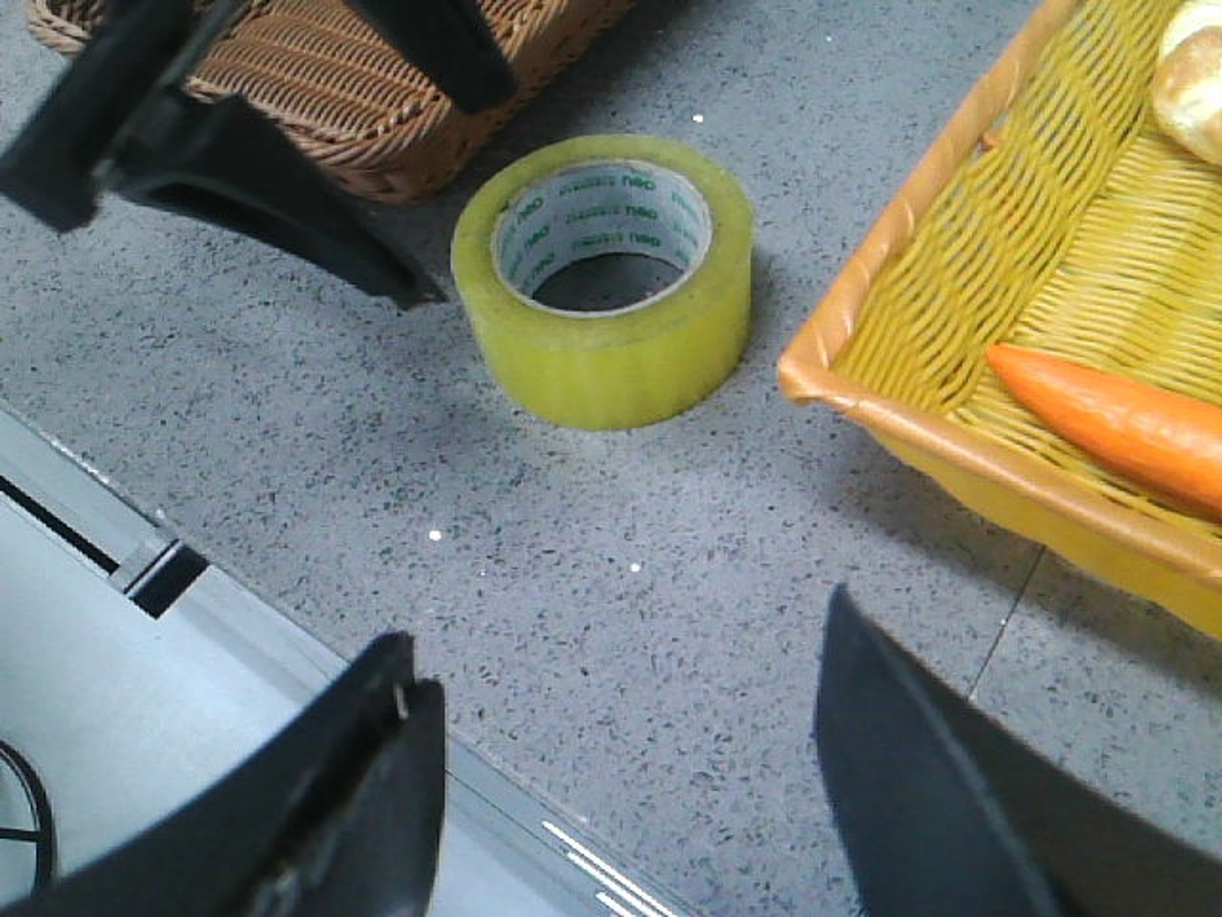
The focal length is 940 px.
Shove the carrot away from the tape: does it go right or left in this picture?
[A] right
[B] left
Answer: A
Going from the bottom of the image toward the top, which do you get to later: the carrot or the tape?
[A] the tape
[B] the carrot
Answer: A
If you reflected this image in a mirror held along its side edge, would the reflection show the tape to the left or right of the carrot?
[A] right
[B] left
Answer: A
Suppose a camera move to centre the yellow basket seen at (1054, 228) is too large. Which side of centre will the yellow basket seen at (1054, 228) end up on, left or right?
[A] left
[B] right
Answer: A
